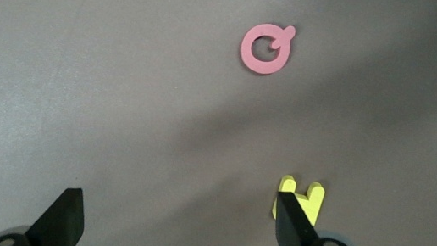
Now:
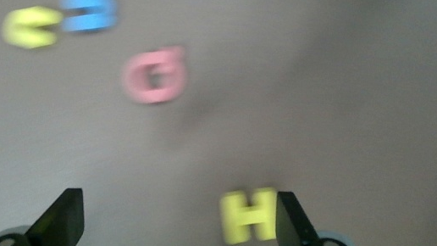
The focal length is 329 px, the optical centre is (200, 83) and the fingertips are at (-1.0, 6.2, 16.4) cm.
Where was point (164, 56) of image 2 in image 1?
[276, 31]
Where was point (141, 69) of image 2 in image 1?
[254, 37]
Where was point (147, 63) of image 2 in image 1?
[261, 33]
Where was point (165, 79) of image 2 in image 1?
[270, 53]
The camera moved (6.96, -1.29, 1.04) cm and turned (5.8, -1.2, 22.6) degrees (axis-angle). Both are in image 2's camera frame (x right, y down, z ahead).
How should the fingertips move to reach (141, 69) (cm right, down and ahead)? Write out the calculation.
In image 1: (254, 37)
Lens distortion: small
With the camera's turn undone = (254, 37) rotated by (-5.8, 1.2, -22.6) degrees = (245, 51)
Disparity in x = 245 - 141 = 104 px
Pixels from centre = 245 - 200 = 45 px
Depth = (focal length · move right - pixels from centre · move ahead) / disparity = (329 · 6.96 - 45 · 1.04) / 104 = (2289.84 - 46.8) / 104 = 2243.04 / 104 = 21.6 cm
Right of the camera = (x - centre x) · depth / focal length = (141 - 200) · 21.6 / 329 = -3.9 cm
Down from the camera = (y - centre y) · depth / focal length = (69 - 83) · 21.6 / 329 = -0.9 cm
Offset = (right, down, depth) - fingertips = (-3.9, -0.9, 21.6) - (-1.0, 6.2, 16.4) = (-2.9, -7.1, 5.2) cm
If I closed now, would that point be between the fingertips? no
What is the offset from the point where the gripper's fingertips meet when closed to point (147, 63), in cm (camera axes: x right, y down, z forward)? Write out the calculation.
In image 1: (261, 33)
Lens distortion: small
With the camera's turn undone = (261, 33) rotated by (-5.8, 1.2, -22.6) degrees = (250, 45)
Disparity in x = 250 - 147 = 103 px
Pixels from centre = 250 - 200 = 50 px
Depth = (focal length · move right - pixels from centre · move ahead) / disparity = (329 · 6.96 - 50 · 1.04) / 103 = (2289.84 - 52) / 103 = 2237.84 / 103 = 21.7 cm
Right of the camera = (x - centre x) · depth / focal length = (147 - 200) · 21.7 / 329 = -3.5 cm
Down from the camera = (y - centre y) · depth / focal length = (63 - 83) · 21.7 / 329 = -1.3 cm
Offset = (right, down, depth) - fingertips = (-3.5, -1.3, 21.7) - (-1.0, 6.2, 16.4) = (-2.5, -7.5, 5.3) cm
If I closed now, would that point be between the fingertips? no
